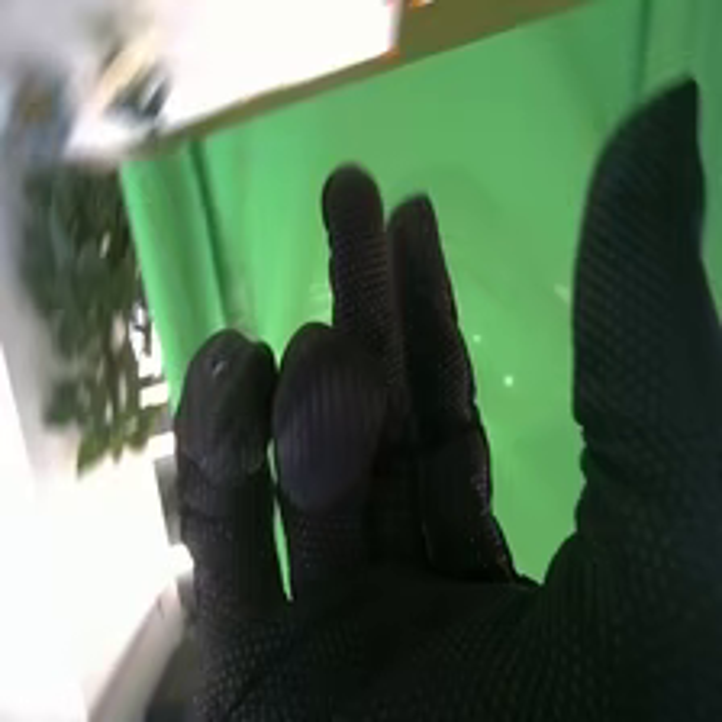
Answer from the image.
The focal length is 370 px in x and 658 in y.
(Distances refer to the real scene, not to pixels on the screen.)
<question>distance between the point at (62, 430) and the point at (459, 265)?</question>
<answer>Roughly 284 cm</answer>
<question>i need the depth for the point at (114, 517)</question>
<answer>Roughly 296 cm</answer>
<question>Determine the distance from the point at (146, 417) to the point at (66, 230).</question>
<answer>Roughly 90 cm</answer>
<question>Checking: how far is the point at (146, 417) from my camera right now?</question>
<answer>Roughly 282 cm</answer>
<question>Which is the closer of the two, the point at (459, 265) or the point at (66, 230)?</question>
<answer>The point at (459, 265)</answer>
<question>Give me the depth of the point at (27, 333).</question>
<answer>Roughly 236 cm</answer>
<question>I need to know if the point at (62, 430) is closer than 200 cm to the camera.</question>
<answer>No</answer>
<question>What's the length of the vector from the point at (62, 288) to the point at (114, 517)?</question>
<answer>Roughly 111 cm</answer>
